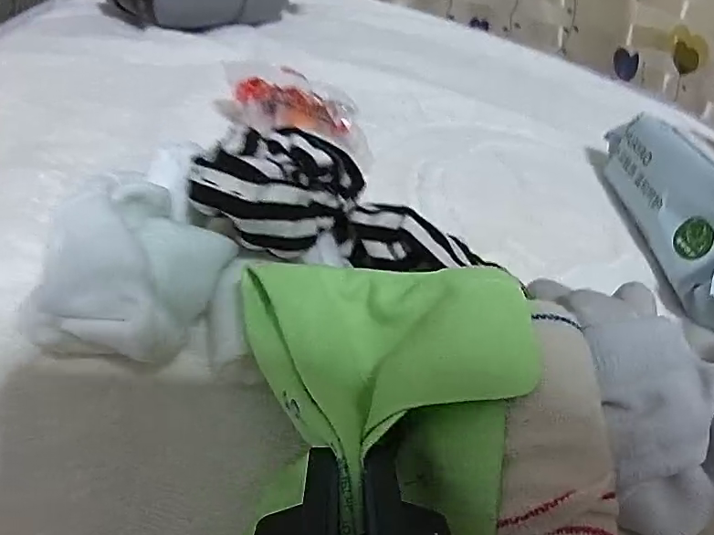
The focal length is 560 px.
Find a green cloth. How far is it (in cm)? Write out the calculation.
Position in the image: (351, 347)
Edges: (295, 424), (539, 380)
Size in pixels = √((539 - 295)² + (424 - 380)²) = 248 px
Physical size ≈ 5.5 cm
Depth = focal length · physical size / size in pixels = 560 · 5.5 / 248 = 12.4 cm
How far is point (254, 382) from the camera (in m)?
0.16
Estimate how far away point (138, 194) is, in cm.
14.0
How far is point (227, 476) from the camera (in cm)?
14.2
